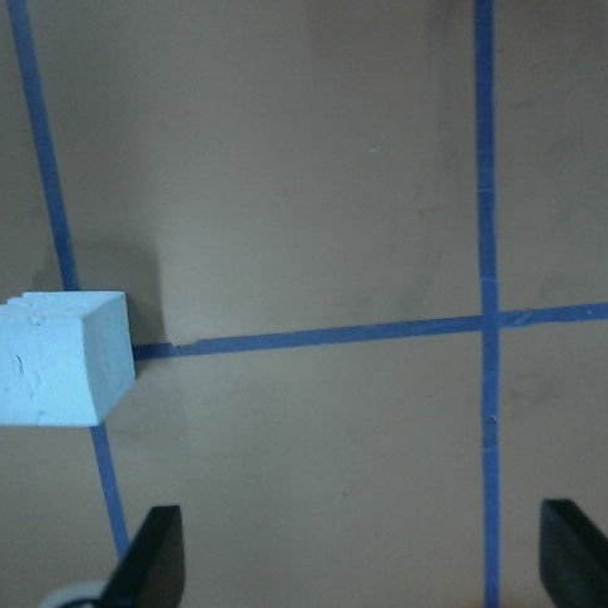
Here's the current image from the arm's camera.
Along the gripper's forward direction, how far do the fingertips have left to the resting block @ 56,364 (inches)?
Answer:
5.5 inches
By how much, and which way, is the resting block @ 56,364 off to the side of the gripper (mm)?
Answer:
Left by 143 millimetres
